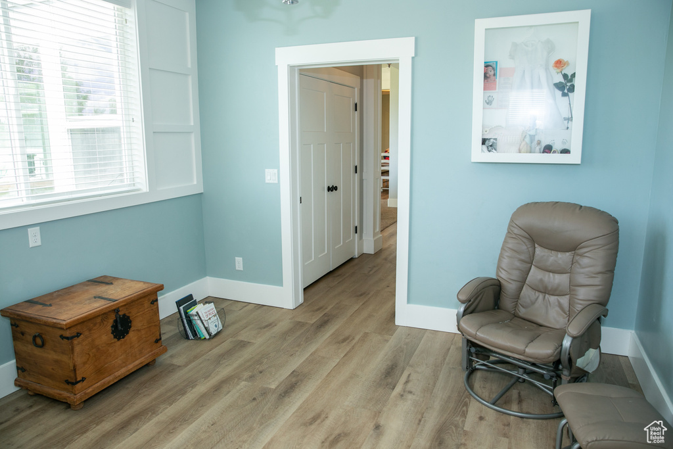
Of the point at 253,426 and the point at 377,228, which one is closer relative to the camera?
the point at 253,426

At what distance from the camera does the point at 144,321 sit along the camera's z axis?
2.92 metres

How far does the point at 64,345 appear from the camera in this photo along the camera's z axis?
246cm

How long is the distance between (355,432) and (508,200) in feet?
5.85

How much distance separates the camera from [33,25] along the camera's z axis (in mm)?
2738

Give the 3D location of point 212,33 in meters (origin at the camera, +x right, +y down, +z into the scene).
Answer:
(-0.99, -1.53, 3.84)

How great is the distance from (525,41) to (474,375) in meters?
2.05

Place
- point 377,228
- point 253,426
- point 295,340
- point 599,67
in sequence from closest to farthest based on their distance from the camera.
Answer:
1. point 253,426
2. point 599,67
3. point 295,340
4. point 377,228

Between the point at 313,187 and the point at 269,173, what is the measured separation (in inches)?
24.9

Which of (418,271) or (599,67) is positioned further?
(418,271)

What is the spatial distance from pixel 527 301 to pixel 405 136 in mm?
1337

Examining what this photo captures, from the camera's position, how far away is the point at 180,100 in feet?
12.5

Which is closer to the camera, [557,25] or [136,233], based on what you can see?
[557,25]

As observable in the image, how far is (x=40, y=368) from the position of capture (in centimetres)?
260

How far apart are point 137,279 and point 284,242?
1.13 meters

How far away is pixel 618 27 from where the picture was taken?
9.17ft

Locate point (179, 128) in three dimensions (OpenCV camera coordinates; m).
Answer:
(-1.24, -0.76, 3.80)

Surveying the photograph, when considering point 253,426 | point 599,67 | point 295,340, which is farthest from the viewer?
point 295,340

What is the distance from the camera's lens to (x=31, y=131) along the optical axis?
2764mm

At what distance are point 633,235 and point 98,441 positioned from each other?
316cm

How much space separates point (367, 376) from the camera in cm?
288

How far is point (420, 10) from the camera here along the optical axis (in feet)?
10.5

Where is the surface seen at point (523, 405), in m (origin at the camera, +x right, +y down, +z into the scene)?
(0.99, 0.96, 2.56)
